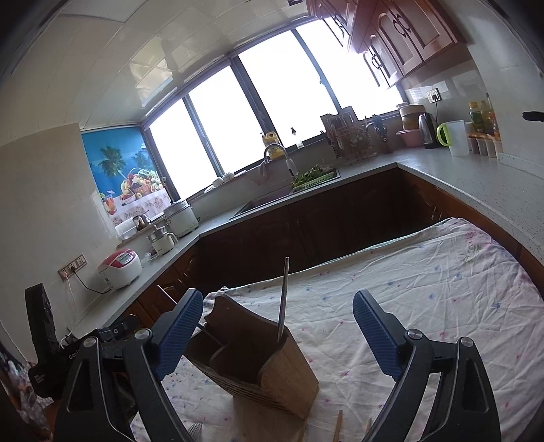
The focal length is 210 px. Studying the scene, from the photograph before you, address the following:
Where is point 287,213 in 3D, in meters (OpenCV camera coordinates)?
(0.069, -0.121, 1.273)

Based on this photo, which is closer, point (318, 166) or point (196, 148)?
point (318, 166)

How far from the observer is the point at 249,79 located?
1.59 m

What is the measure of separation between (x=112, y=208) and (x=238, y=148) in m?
1.35

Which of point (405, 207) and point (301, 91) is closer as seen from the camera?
point (405, 207)

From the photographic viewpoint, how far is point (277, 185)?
174.8 cm

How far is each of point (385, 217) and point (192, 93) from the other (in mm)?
2194

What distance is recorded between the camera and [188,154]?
2065 mm

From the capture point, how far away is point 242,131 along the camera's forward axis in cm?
184.9

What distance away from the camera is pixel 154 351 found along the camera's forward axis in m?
0.07

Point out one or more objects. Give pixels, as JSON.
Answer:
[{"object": "holder", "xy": [258, 367]}]

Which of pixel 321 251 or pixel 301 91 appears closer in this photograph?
pixel 321 251

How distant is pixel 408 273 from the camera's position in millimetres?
356

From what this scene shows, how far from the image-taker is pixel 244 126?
5.974 feet

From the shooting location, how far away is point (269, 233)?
136.1 centimetres

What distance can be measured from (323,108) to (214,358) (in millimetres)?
1911

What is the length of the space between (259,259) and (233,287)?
15.07 inches

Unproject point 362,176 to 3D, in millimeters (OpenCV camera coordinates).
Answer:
(477, -313, 1070)
